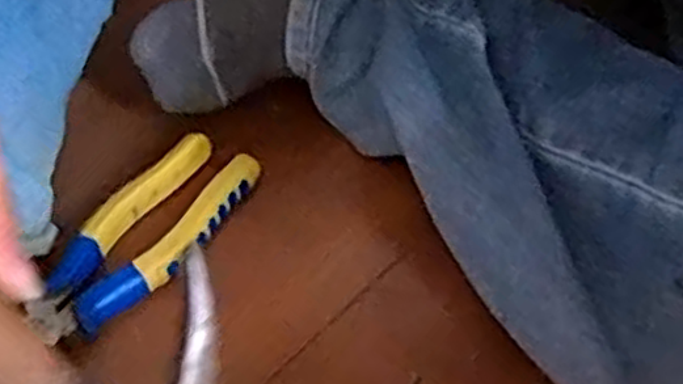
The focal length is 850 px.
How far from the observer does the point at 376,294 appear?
43.5 cm

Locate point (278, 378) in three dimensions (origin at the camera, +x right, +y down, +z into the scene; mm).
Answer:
(-30, 87, 407)

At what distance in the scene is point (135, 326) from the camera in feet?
1.358

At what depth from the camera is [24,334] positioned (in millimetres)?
294

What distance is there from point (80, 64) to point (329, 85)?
13.8 cm

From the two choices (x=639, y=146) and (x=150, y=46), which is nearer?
(x=639, y=146)

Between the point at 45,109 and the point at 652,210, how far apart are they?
0.292 metres

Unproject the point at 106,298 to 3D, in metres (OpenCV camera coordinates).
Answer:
(-0.114, 0.052, 0.413)

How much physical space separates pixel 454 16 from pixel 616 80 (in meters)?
0.094

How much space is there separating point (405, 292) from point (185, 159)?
14.3cm

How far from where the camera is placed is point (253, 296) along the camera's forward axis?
0.435m

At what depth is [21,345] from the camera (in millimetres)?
293

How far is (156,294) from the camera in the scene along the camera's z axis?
0.424 meters

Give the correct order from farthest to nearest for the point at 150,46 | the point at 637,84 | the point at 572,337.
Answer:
the point at 150,46 → the point at 637,84 → the point at 572,337

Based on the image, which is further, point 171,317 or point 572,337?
point 171,317

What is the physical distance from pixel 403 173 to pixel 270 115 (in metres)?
0.088

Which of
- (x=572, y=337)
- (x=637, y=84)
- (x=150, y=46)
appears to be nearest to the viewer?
(x=572, y=337)

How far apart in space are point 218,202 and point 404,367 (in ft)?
0.420

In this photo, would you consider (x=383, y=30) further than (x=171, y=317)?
Yes

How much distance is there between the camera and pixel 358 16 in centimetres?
47.1

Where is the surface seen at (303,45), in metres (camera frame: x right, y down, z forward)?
(-0.021, -0.083, 0.476)

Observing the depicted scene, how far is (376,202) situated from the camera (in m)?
0.470

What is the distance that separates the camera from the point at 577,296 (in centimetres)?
36.9
